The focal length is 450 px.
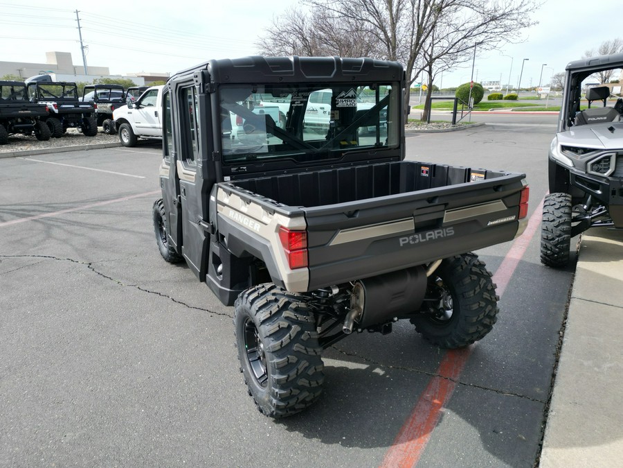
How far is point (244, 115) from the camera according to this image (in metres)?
3.41

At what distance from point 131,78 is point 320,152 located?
77.1m

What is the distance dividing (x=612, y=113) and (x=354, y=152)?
3.72 metres

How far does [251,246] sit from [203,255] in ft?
3.70

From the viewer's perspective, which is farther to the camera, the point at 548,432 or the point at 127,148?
the point at 127,148

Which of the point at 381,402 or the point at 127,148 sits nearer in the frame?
the point at 381,402

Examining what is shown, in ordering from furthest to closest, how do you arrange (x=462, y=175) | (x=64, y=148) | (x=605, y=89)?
(x=64, y=148), (x=605, y=89), (x=462, y=175)

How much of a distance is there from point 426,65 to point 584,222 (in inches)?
826

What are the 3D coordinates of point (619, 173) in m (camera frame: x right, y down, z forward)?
(3.04, -0.60, 4.44)

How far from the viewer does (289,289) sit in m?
2.37

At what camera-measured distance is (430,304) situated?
11.7 ft

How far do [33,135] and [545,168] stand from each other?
65.9ft

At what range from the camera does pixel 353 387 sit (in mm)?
3111

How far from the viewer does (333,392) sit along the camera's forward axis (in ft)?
10.0

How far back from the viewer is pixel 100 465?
98.0 inches

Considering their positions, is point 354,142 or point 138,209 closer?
point 354,142

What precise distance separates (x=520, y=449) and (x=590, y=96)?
4819mm

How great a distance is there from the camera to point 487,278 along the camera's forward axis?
3.29 metres

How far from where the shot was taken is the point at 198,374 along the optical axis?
329 centimetres

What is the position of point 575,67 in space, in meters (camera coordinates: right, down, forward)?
(3.24, -2.04, 5.51)

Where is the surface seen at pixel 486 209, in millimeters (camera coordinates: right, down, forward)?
(1131, -161, 2904)

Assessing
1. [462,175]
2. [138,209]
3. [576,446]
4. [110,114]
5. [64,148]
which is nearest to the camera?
[576,446]

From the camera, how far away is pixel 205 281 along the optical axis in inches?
150
